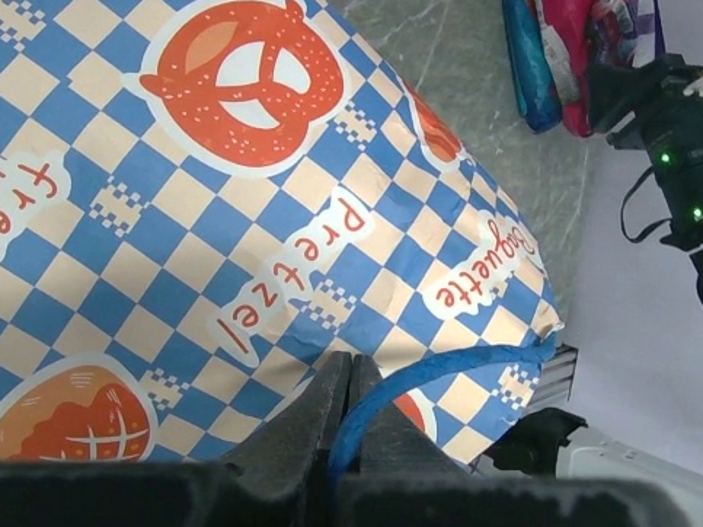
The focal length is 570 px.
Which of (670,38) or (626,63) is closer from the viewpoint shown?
(626,63)

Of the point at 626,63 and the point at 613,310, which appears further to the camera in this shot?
the point at 613,310

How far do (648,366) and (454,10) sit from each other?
0.600m

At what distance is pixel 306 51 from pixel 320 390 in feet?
0.321

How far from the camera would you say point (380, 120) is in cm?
17.2

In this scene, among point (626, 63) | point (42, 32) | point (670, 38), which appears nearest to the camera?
point (42, 32)

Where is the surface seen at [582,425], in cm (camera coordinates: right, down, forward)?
(26.4, 18.5, 62.7)

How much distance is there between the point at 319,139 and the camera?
0.528 ft

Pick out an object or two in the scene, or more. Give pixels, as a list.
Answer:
- blue cord handle (453, 360)

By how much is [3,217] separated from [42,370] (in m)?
0.041

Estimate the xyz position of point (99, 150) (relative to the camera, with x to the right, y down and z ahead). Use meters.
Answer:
(-0.063, -0.028, 0.147)

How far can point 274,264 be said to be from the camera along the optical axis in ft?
0.516

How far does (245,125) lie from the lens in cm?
15.4

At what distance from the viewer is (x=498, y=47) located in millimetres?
625

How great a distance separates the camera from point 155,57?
5.85 inches

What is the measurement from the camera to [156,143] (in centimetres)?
14.9

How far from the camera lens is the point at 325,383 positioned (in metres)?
0.119

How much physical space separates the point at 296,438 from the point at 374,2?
0.486 metres
